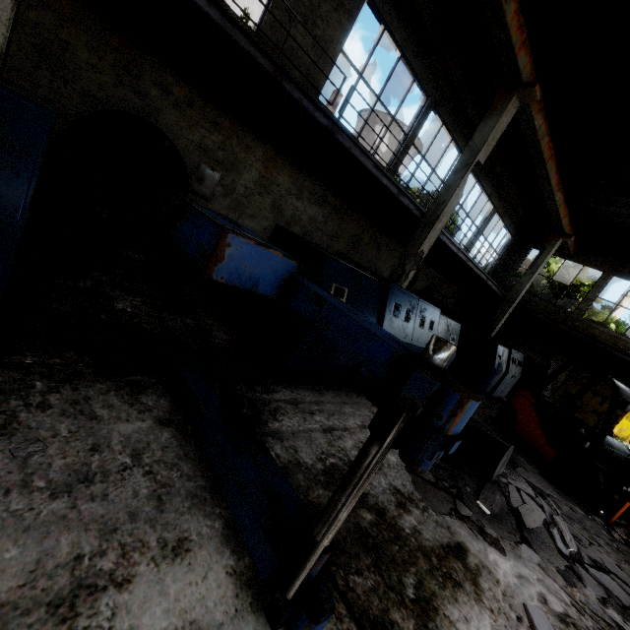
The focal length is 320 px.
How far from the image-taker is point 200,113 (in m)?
7.02

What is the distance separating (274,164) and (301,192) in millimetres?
1208

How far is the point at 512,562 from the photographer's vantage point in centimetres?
327

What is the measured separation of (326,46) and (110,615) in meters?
10.3

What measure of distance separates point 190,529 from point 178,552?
0.15 m

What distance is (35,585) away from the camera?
1.39m

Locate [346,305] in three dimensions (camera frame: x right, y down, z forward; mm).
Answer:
(213, -64, 2166)

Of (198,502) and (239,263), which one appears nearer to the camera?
(239,263)

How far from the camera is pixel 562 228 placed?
1495 centimetres

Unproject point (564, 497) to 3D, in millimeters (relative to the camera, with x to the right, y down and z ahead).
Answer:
(4617, 3378, 5828)

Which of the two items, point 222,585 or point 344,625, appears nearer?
point 222,585

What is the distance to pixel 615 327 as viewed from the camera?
34.2m

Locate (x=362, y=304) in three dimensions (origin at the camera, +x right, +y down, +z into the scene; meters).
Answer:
(0.72, -0.16, 4.77)

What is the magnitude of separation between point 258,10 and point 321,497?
86.9 metres

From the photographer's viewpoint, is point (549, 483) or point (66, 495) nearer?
point (66, 495)

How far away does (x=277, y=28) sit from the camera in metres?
7.05

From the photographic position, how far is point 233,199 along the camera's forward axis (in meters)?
8.38

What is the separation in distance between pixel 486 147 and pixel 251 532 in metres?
10.2

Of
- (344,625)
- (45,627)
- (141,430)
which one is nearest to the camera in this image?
(45,627)

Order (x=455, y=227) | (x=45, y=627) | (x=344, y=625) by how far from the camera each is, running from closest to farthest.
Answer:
(x=45, y=627), (x=344, y=625), (x=455, y=227)

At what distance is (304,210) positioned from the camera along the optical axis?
32.1ft

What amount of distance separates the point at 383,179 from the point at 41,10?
6.90 meters

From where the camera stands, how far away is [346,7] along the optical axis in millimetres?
7637
